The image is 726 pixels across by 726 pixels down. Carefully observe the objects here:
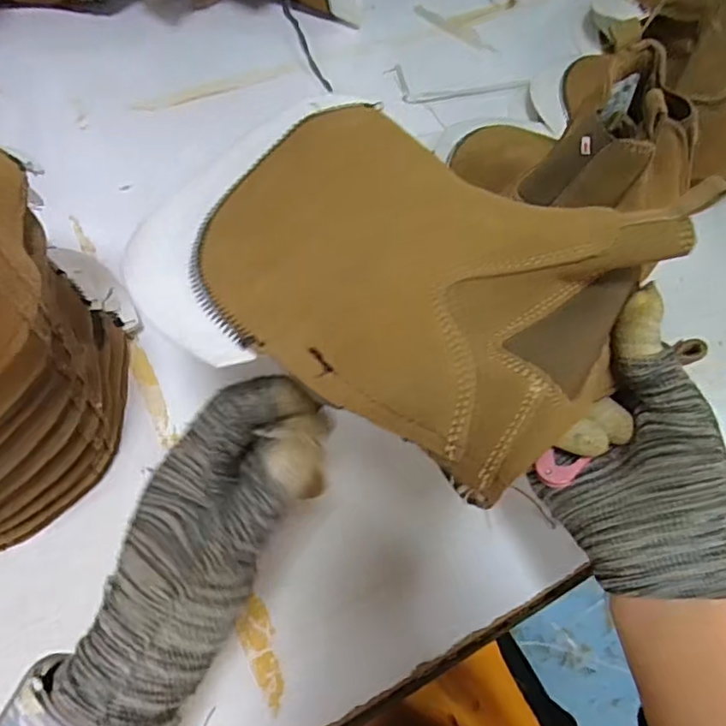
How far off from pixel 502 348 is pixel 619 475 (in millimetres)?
94

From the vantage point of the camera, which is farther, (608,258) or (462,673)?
(462,673)

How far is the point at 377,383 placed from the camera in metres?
0.234

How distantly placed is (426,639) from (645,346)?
0.215 m

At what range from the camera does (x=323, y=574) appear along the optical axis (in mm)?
370

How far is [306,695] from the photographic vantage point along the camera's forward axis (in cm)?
33.8

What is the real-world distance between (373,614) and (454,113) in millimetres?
509

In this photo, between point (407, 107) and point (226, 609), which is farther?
point (407, 107)

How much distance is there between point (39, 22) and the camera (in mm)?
700

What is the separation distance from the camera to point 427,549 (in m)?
0.381

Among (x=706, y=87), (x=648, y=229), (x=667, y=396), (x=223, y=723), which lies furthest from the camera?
(x=706, y=87)

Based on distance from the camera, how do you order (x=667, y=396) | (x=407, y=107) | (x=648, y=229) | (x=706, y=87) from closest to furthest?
(x=648, y=229) → (x=667, y=396) → (x=706, y=87) → (x=407, y=107)

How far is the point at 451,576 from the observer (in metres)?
0.374

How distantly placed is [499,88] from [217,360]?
1.835 feet

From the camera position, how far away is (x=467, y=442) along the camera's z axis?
0.218 m

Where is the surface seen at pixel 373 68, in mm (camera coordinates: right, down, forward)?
(12, -338, 686)

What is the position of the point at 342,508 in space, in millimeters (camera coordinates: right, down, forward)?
(-14, 95, 388)

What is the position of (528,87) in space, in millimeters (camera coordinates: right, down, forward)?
(178, -297, 645)

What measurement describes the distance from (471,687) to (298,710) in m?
0.226

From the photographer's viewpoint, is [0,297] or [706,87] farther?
[706,87]

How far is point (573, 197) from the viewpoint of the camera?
1.259 ft

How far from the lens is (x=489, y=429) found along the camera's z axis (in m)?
0.222
